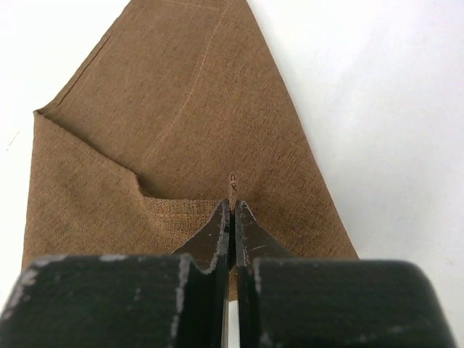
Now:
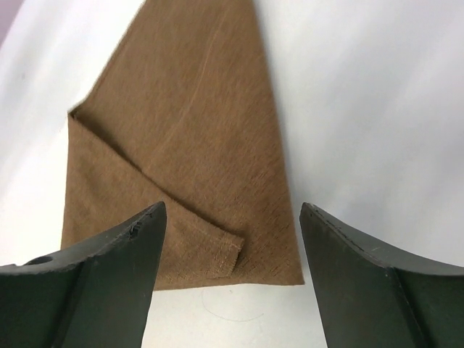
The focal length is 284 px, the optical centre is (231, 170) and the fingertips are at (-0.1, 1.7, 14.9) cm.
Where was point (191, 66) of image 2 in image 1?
[182, 67]
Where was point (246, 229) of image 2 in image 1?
[281, 214]
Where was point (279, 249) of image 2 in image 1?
[327, 229]
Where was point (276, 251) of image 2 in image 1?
[325, 231]
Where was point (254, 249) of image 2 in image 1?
[298, 233]
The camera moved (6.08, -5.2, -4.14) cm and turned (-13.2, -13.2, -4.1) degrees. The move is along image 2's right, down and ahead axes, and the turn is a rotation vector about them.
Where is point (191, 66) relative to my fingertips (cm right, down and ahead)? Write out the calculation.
Same point in image 1: (182, 67)
Lens distortion: small
Corrected for the turn = (182, 67) rotated by (13.2, 13.2, 4.1) degrees = (257, -15)
Parallax in y = -15 - 66 = -81 px
Pixels from centre = -15 - 170 = -185 px
Depth = (focal length * move down - pixels from centre * move ahead) / parallax = (284 * (-5.2) - (-185) * (-4.14)) / (-81) = (-1476.8 - 765.9) / (-81) = -2242.7 / (-81) = 27.7 cm
Right of the camera = (x - centre x) * depth / focal length = (191 - 231) * 27.7 / 284 = -3.9 cm
Down from the camera = (y - centre y) * depth / focal length = (66 - 170) * 27.7 / 284 = -10.1 cm
From the fingertips = (right, down, depth) - fingertips = (-3.9, -10.1, 27.7) - (-0.1, 1.7, 14.9) = (-3.8, -11.8, 12.8) cm
If I closed now, would that point be between the fingertips? no
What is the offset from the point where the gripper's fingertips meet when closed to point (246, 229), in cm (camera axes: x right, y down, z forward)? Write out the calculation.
Same point in image 1: (281, 214)
Lens distortion: small
Corrected for the turn = (281, 214) rotated by (13.2, 13.2, 4.1) degrees = (351, 155)
Parallax in x = 351 - 246 = 105 px
Pixels from centre = 351 - 231 = 120 px
Depth = (focal length * move right - pixels from centre * move ahead) / parallax = (284 * 6.08 - 120 * (-4.14)) / 105 = (1726.72 - (-496.8)) / 105 = 2223.52 / 105 = 21.2 cm
Right of the camera = (x - centre x) * depth / focal length = (246 - 231) * 21.2 / 284 = 1.1 cm
Down from the camera = (y - centre y) * depth / focal length = (229 - 170) * 21.2 / 284 = 4.4 cm
From the fingertips = (right, down, depth) - fingertips = (1.1, 4.4, 21.2) - (-0.1, 1.7, 14.9) = (1.2, 2.7, 6.3) cm
If I closed now, would that point be between the fingertips? no
